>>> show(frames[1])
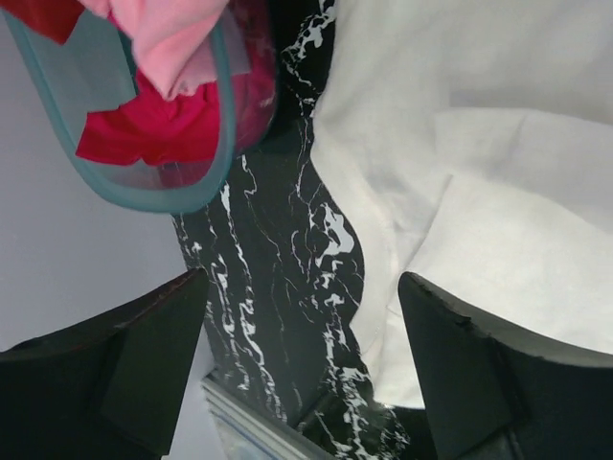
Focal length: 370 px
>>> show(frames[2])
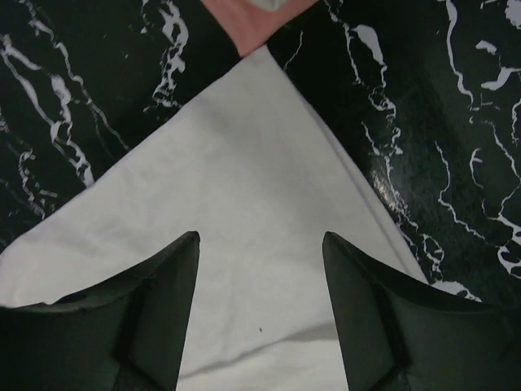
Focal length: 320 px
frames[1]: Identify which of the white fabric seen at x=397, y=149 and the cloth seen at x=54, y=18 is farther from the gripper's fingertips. cloth
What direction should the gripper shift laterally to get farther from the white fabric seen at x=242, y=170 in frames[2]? right
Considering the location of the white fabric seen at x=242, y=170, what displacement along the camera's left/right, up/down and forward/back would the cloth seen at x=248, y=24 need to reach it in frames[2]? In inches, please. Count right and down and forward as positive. [-0.3, 3.2, 2.1]
